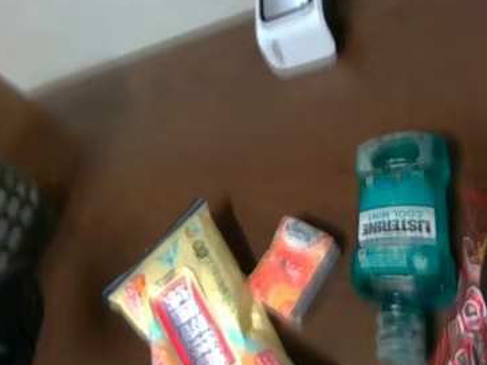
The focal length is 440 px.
**Question:** Fingers open to 4 cm. Is the packet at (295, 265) narrow enough for them?
**Answer:** No

**Question:** Someone wants to drag the packet to the snack bag at (181, 297). Do they drag it right or left in the picture?
**Answer:** Left

